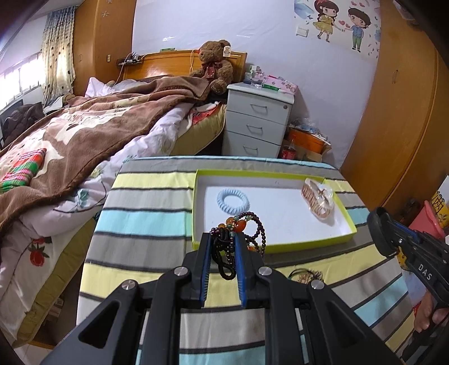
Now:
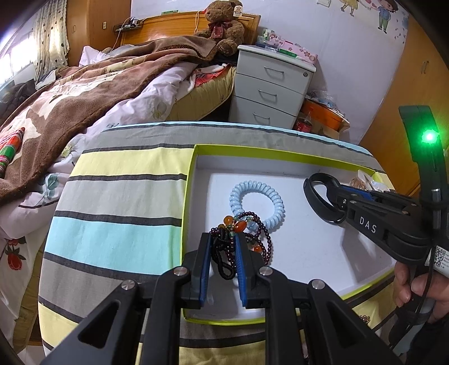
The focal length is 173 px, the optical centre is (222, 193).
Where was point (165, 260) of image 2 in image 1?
[182, 228]
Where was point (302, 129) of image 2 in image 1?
[287, 156]
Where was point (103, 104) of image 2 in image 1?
[120, 138]
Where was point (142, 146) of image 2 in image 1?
[163, 171]
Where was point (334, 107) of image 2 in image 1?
[316, 132]
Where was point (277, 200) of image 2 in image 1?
[245, 198]
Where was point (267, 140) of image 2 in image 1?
[242, 166]
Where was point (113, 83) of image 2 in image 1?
[124, 119]
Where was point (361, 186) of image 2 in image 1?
[309, 190]
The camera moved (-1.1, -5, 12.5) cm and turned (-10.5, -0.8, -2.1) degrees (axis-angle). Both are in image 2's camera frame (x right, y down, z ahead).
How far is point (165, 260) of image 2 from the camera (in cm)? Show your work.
Same point in image 1: (182, 228)
Lens distortion: too large to triangulate
Depth by eye ≈ 12.6 cm
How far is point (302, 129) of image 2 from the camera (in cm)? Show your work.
Same point in image 1: (287, 156)
Lens distortion: too large to triangulate
Depth by eye ≈ 92.5 cm
